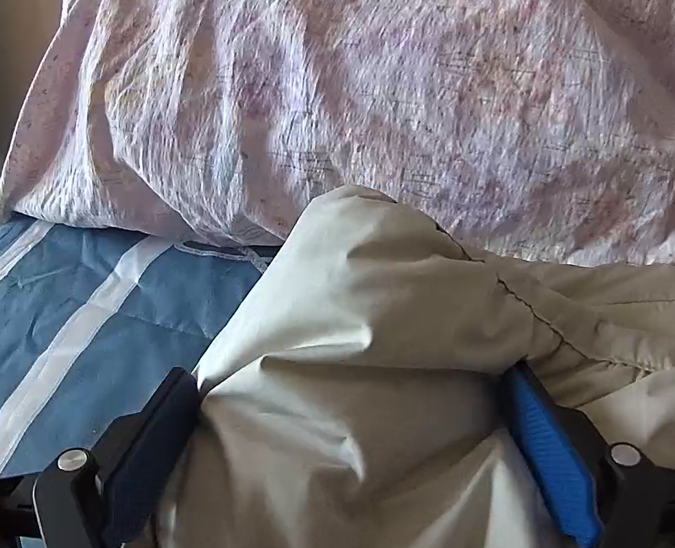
Need depth of point (433, 97) from the camera. A rough figure will do. -> 17cm
Which of these is closer to the viewer: point (294, 136) or point (510, 416)? -> point (510, 416)
Would you say point (379, 435) sits under 20cm away from the camera? Return a boolean. -> true
Compare point (302, 408) with point (287, 219): which one is closer to the camera? -> point (302, 408)
